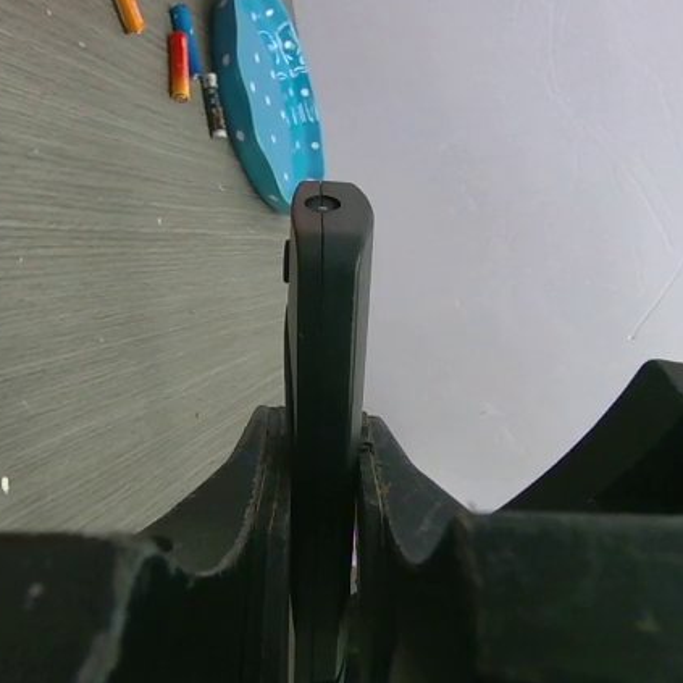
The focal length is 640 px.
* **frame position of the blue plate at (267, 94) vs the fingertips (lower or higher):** higher
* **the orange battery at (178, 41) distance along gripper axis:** 306 millimetres
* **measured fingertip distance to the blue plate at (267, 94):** 446 millimetres
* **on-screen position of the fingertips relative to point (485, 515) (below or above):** above
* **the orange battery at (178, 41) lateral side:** left
